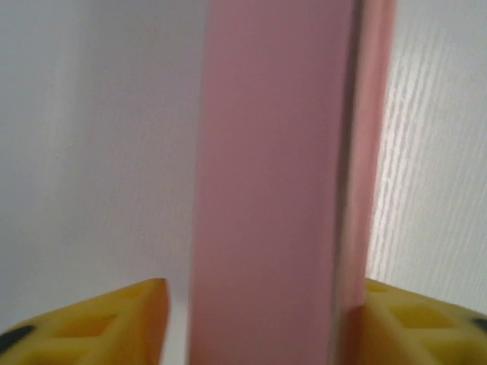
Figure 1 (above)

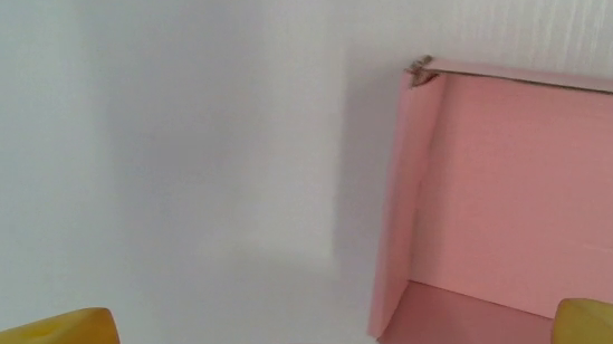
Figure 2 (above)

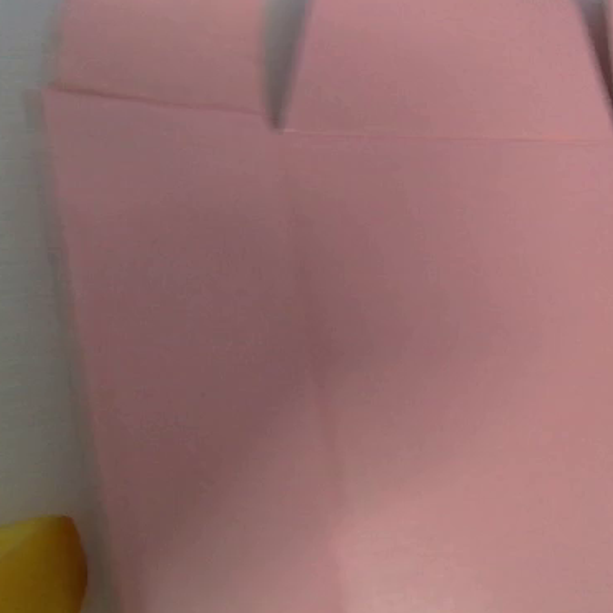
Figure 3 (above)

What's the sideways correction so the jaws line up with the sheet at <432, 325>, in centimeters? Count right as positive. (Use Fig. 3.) 0.9
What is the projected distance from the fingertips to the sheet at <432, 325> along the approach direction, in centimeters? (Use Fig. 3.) 5.9
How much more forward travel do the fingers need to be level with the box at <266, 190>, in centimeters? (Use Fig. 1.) 3.2
